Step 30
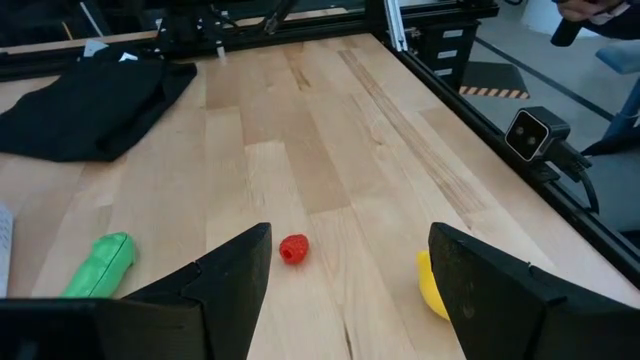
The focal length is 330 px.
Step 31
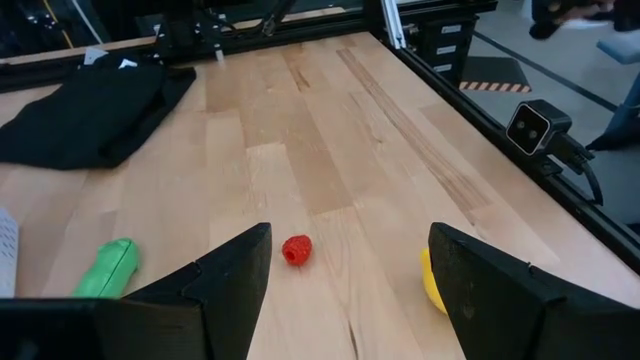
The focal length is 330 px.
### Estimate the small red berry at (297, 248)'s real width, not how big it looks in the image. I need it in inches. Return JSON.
{"result_in": 1.0}

